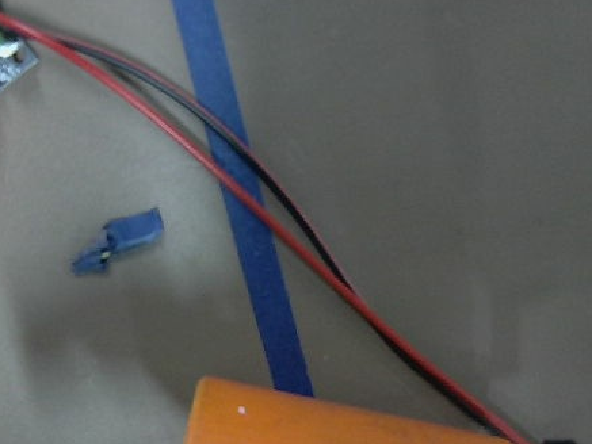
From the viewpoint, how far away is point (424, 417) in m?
0.175

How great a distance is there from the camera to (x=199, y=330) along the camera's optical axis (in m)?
0.168

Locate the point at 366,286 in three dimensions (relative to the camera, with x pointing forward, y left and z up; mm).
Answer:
(169, -19, -17)

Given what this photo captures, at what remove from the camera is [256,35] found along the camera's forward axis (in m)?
0.159

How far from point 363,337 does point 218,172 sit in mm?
59

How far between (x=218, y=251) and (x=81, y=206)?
37 mm

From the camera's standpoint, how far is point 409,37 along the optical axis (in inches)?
6.34

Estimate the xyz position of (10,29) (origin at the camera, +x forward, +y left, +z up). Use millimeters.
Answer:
(148, 67, 45)

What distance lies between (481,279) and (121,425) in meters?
0.106

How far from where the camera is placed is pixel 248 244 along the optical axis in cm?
16.5

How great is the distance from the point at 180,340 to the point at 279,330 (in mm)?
27

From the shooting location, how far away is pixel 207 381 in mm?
148

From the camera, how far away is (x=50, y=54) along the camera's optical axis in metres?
0.156

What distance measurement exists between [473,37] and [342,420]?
0.101 metres

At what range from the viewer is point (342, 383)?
6.78 inches

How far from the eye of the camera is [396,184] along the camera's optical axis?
16.6cm

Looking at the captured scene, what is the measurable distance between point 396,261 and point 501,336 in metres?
0.037

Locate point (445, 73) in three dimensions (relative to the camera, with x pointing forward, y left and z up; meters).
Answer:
(0.163, -0.038, 0.038)
